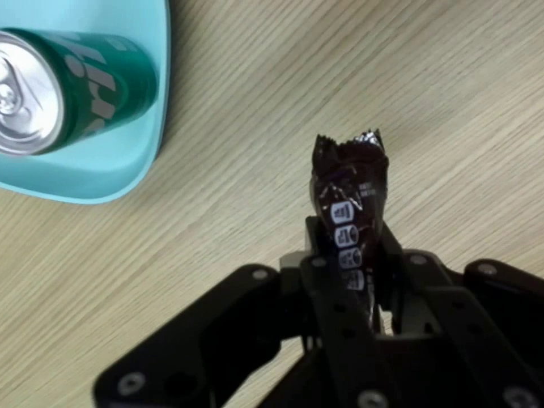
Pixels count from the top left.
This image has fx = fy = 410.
Question: Please compute the straight-line distance between pixel 9,141 and the dark brown wrapped candy bar located at 353,186.
Answer: about 15.7 cm

Question: Seen from the camera, which is farther off, the dark brown wrapped candy bar located at 353,186 or pixel 469,229?
Answer: pixel 469,229

Question: Pixel 68,272 — depth?
Answer: about 35.0 cm

Question: checking depth order, pixel 336,42 or pixel 214,175 nearer the camera?
Answer: pixel 336,42

Question: How do pixel 366,281 and pixel 235,25 compare, which is closer to the camera?
Answer: pixel 366,281

Question: From this vantage point, how far off is pixel 9,141?
Answer: about 18.9 cm

